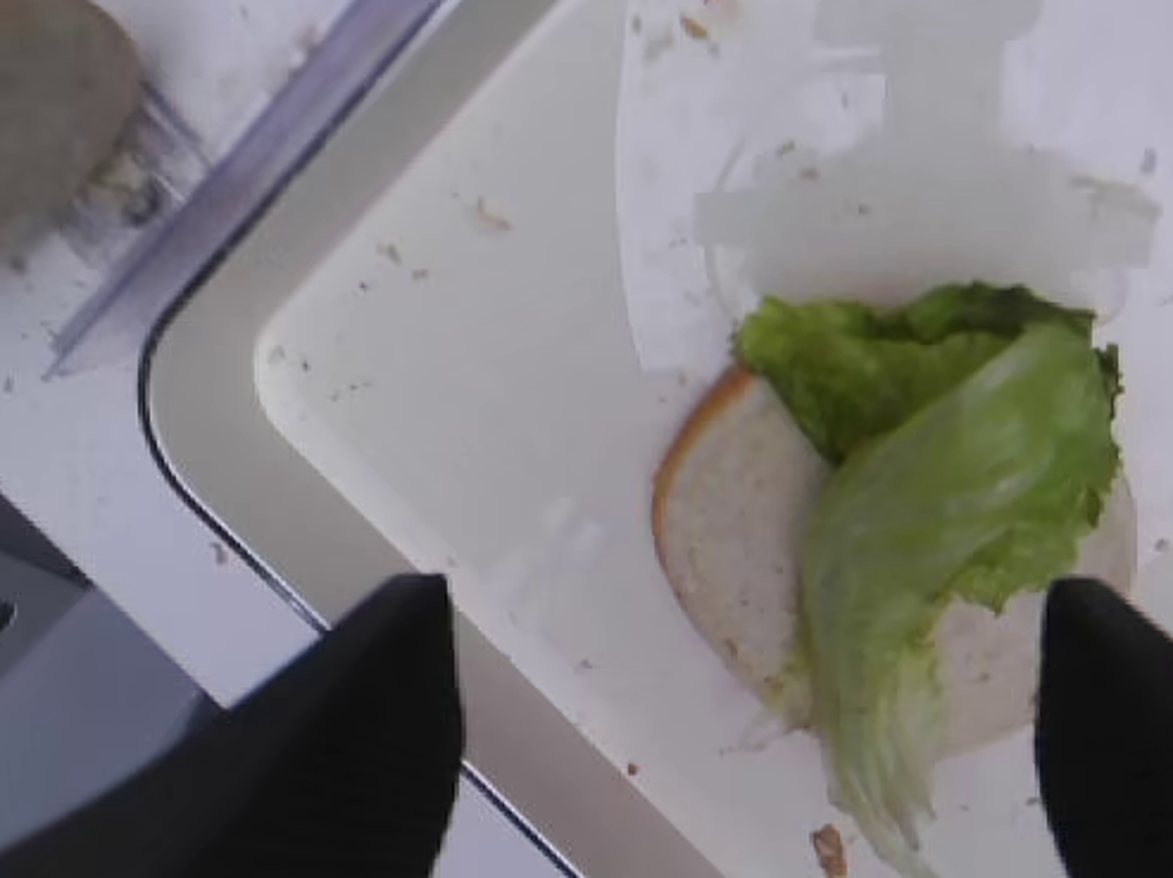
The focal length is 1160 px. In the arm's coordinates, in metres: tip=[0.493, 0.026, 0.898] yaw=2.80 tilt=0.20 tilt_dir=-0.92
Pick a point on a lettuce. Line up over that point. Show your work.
Lettuce: pixel (960, 481)
Going straight down, the gripper lands at: (837, 389)
Gap right in the image ≈ 0.023 m
Gap up in the image ≈ -0.008 m
Image right, in the arm's axes = (cos(yaw), sin(yaw)) = (cos(2.80), sin(2.80)) = (-0.942, 0.335)
Image up, in the arm's axes = (-sin(yaw), cos(yaw)) = (-0.335, -0.942)
Move = gap right × image right + gap up × image up = 0.023 × (-0.942, 0.335) + (-0.008) × (-0.335, -0.942) = (-0.019, 0.015) m
Goal = tip + move = (0.493, 0.026) + (-0.019, 0.015) = (0.474, 0.041) m
Distance to move = √((-0.019)² + 0.015²) = 0.024 m
Lined up already (within 0.02 m)? 0.024 ≥ 0.02, so no
